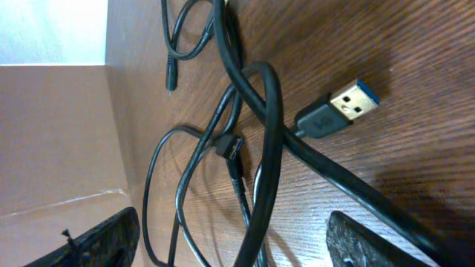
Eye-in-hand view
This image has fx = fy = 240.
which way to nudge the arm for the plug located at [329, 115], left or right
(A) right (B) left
(A) right
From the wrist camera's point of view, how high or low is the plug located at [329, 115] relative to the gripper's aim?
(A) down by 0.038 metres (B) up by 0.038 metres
(B) up by 0.038 metres
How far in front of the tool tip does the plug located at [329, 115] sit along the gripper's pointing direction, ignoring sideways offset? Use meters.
0.019 metres
